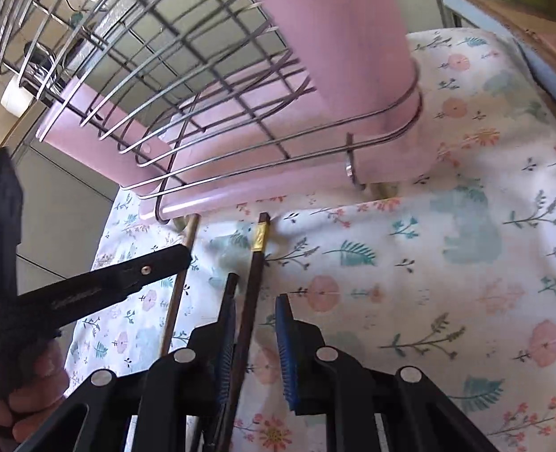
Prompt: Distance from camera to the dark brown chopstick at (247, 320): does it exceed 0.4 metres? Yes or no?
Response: No.

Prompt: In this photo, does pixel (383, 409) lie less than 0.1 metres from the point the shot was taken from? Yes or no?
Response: Yes.

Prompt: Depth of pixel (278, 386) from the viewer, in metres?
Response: 0.139 metres.

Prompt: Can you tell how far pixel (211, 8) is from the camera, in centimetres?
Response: 63.4 centimetres.

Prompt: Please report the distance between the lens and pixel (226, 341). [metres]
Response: 0.090 metres.

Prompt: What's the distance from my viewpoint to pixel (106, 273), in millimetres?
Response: 113 millimetres.

